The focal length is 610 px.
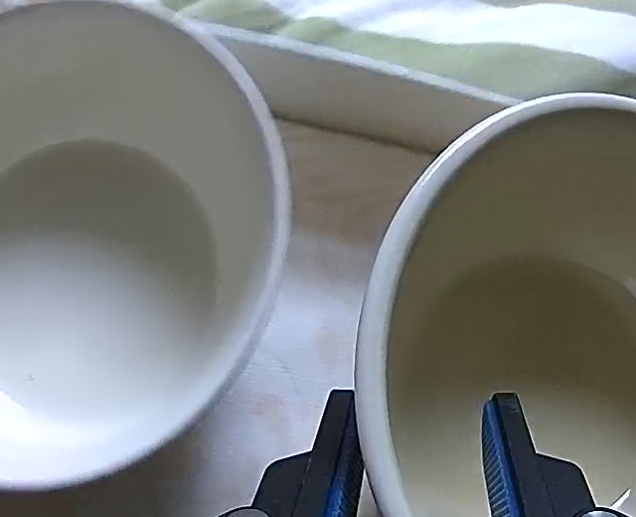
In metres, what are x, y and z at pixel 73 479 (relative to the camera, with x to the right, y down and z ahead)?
(-0.046, 0.039, 0.101)

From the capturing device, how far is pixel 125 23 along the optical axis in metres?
0.13

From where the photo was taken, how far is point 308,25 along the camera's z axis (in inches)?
16.02

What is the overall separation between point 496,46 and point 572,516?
403 millimetres

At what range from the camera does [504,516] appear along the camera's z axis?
84 mm

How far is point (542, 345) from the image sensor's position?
0.448 feet

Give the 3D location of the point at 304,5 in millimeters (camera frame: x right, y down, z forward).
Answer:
(-14, -181, 415)

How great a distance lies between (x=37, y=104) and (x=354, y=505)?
12.1 cm

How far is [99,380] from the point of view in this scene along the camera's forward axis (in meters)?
0.16

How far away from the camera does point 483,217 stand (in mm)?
126

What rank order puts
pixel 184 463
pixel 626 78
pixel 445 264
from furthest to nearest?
pixel 626 78 → pixel 184 463 → pixel 445 264

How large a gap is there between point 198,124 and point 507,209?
75 millimetres

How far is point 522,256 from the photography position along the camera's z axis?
0.444 ft

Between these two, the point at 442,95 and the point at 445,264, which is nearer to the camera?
the point at 445,264

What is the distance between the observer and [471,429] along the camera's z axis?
133mm

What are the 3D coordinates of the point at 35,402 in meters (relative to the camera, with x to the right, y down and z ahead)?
(-0.080, 0.039, 0.154)

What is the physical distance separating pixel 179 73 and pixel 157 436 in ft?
0.27

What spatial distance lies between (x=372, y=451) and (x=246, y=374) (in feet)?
0.25

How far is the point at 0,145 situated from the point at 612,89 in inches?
16.75

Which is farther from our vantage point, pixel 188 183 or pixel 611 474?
pixel 188 183

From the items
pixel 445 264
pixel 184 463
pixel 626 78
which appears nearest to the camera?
pixel 445 264

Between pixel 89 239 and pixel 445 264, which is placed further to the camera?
pixel 89 239

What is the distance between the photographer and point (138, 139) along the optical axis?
5.99 inches
